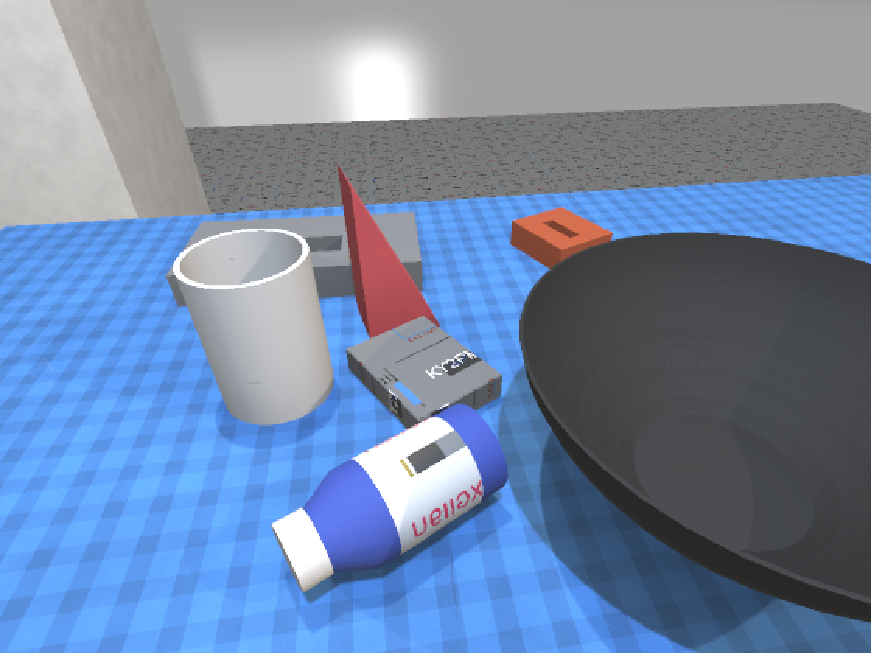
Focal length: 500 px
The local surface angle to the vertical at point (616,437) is 49 deg.
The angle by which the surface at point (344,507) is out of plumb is 57 deg.
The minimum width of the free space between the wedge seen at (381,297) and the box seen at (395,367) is 0.8 cm.
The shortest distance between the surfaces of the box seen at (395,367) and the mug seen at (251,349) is 1.1 cm.
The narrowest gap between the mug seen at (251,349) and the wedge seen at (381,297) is 3.6 cm.
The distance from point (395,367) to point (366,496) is 11.4 cm.
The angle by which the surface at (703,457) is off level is 0 deg.
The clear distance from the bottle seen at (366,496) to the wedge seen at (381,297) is 11.3 cm.
